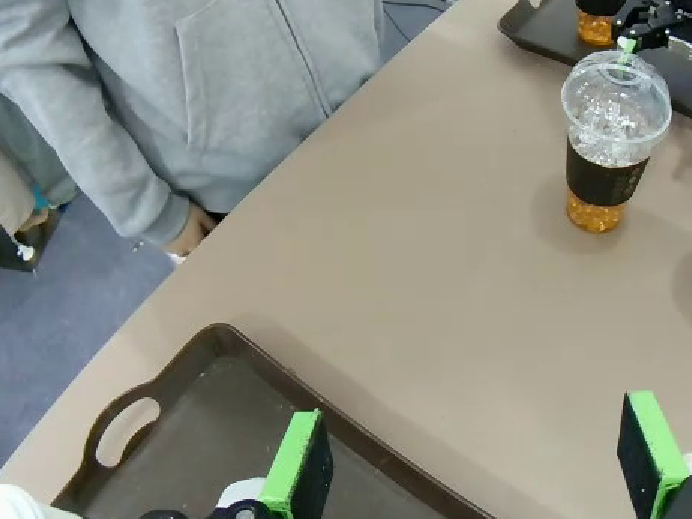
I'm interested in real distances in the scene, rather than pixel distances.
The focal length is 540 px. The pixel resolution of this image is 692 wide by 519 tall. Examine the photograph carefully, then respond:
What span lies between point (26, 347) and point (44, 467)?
1.457 metres

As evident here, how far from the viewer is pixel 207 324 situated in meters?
0.527

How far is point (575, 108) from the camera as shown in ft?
1.230

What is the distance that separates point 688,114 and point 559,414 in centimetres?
38.6

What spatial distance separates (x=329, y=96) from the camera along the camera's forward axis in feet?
2.151

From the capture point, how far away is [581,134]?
37.8 centimetres

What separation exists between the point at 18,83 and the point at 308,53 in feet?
1.057

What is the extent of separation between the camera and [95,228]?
187.5 centimetres

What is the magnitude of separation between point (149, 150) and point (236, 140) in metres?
0.110

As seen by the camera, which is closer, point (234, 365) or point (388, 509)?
point (388, 509)

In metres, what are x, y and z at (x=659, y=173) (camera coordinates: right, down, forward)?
(0.329, -0.091, 0.502)

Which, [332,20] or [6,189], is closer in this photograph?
[332,20]

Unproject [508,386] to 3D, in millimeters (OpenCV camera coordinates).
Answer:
(134, 106, 431)

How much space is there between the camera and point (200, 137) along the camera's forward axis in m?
0.566

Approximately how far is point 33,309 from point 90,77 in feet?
5.107

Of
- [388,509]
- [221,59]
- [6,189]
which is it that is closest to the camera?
[388,509]

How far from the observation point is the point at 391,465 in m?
0.406

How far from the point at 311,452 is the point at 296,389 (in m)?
0.339

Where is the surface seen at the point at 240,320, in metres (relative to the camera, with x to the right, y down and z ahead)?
(-0.102, 0.059, 0.521)

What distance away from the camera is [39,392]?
158.5cm

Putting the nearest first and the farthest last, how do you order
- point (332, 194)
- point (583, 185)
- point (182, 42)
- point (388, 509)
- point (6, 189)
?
point (388, 509), point (583, 185), point (182, 42), point (332, 194), point (6, 189)

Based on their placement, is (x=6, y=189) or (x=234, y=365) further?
(x=6, y=189)

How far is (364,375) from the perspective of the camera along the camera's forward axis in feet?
1.524
